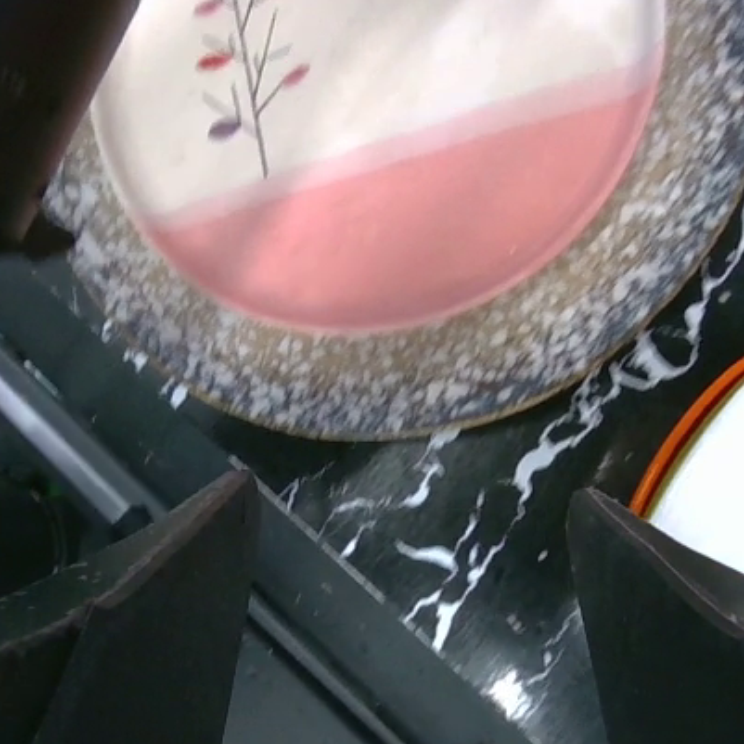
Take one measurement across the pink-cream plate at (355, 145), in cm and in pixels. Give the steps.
Physical span ≈ 20.4 cm
Edge pixels: (101, 146), (635, 146)
Span in pixels = 635 - 101 = 534 px
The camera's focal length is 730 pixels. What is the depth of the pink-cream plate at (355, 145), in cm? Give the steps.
Depth = focal length × physical span / span in pixels = 730 × 20.4 / 534 = 27.9 cm
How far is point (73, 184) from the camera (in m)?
0.283
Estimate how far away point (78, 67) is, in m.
0.115
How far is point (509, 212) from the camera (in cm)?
25.6
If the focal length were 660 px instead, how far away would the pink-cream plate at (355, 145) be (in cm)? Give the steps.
Depth = focal length × physical span / span in pixels = 660 × 20.4 / 534 = 25.2 cm
